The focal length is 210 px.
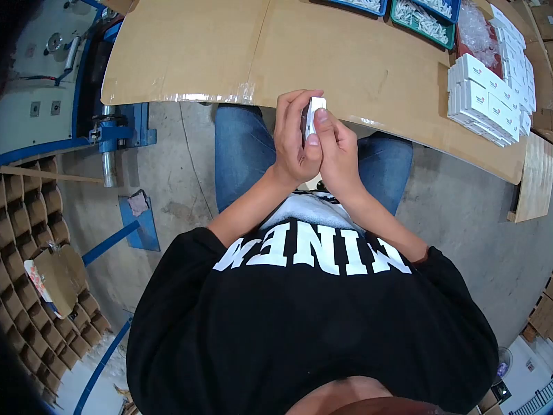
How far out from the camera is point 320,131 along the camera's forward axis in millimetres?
255

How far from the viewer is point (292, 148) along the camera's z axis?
276 millimetres

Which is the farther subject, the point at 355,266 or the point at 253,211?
the point at 253,211

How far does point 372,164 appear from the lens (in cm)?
53.0

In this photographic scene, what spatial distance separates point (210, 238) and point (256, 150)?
262 mm

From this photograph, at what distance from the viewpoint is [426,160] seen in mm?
1167

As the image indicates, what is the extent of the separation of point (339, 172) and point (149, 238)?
168.6 centimetres

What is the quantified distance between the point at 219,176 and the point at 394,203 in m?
0.490

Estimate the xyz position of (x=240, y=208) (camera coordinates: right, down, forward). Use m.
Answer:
(-0.061, 0.002, 0.354)

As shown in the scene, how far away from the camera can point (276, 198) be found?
346 millimetres

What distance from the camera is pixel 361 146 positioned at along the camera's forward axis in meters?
0.647

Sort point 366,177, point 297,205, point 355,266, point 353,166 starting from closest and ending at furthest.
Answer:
point 355,266 → point 353,166 → point 297,205 → point 366,177

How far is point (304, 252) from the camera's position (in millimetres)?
245

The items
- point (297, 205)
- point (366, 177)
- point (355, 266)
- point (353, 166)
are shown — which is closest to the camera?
point (355, 266)

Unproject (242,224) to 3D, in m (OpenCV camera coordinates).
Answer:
(-0.057, 0.028, 0.350)

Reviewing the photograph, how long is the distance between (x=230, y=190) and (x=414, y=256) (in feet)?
1.399

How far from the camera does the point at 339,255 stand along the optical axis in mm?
260

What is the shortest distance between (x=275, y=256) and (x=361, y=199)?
0.487ft

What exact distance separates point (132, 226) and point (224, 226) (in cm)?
150.5

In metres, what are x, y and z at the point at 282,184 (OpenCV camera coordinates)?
(0.010, -0.037, 0.336)

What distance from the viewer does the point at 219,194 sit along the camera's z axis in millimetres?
541

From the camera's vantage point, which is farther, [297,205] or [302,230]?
[297,205]

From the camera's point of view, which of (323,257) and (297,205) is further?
(297,205)
